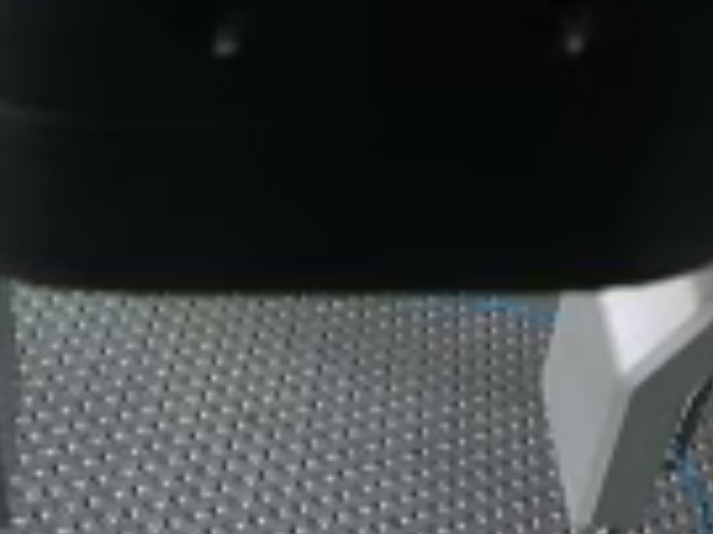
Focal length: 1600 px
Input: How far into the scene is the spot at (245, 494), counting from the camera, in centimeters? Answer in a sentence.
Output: Along the camera's viewing axis, the spot at (245, 494) is 79.3 centimeters out.
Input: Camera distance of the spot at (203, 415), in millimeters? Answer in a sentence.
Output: The spot at (203, 415) sits 848 millimeters from the camera.
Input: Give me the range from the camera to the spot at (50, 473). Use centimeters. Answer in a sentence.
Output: The spot at (50, 473) lies at roughly 76.5 centimeters from the camera.
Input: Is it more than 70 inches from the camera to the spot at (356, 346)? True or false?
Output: false
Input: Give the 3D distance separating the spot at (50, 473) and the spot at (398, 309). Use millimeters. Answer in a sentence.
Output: The spot at (398, 309) lies at a distance from the spot at (50, 473) of about 310 millimeters.
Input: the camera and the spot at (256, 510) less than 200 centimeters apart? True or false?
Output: true
